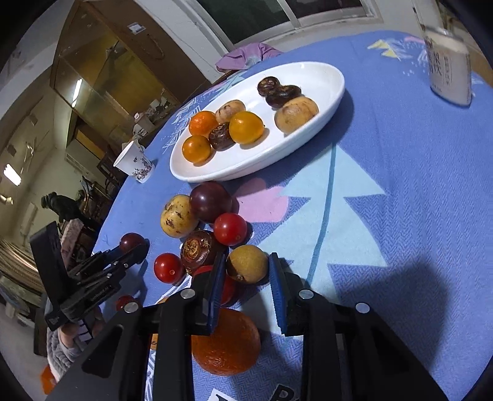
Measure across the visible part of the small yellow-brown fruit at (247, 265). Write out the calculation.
Physical span ≈ 2.6 cm
Edges: (247, 244), (247, 283)
Span in pixels = 283 - 244 = 39 px
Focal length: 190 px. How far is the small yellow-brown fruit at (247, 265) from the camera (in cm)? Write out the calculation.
Depth = focal length * physical span / span in pixels = 190 * 2.6 / 39 = 12.7 cm
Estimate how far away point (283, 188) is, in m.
0.160
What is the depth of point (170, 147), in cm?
41.4
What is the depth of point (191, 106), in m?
0.538
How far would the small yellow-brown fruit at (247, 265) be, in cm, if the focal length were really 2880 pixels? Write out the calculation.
Depth = focal length * physical span / span in pixels = 2880 * 2.6 / 39 = 192.0 cm
